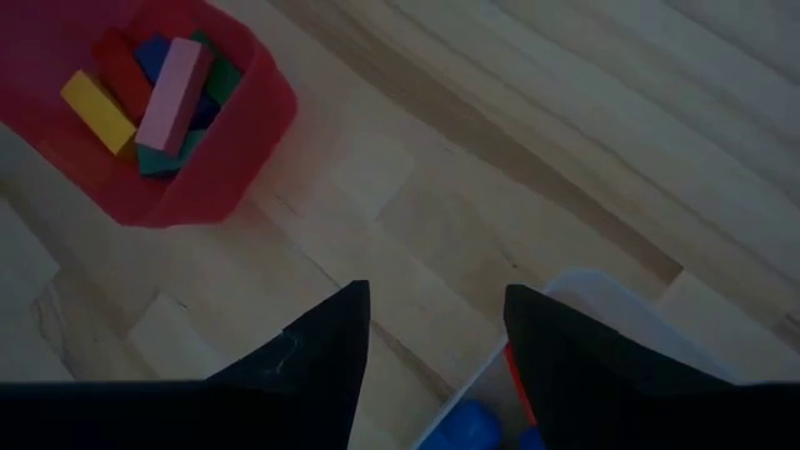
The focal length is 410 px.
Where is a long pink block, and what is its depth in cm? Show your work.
Position in the image: (188, 63)
Edge pixels: (155, 149), (194, 43)
Size in pixels = sqrt((194 - 155)**2 + (149 - 43)**2) = 113 px
True size ~ 7.3 cm
Depth = focal length * true size / size in pixels = 410 * 7.3 / 113 = 26.5 cm
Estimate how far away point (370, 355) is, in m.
0.25
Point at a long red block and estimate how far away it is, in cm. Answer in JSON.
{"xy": [123, 79], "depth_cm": 29.0}
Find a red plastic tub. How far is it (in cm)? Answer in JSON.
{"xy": [51, 30], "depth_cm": 27.9}
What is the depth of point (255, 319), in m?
0.27
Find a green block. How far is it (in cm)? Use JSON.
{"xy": [223, 79], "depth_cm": 27.3}
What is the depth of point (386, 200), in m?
0.26
